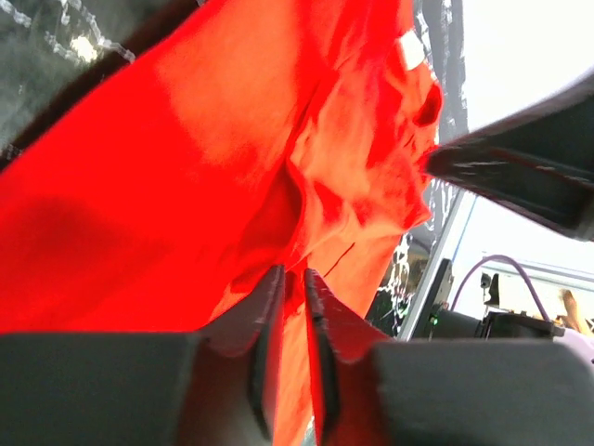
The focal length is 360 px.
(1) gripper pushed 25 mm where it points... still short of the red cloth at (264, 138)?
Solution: Yes.
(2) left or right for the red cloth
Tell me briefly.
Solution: Confirmed: left.
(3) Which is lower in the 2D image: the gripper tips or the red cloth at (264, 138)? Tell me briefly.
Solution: In the 2D image, the gripper tips appear lower than the red cloth at (264, 138).
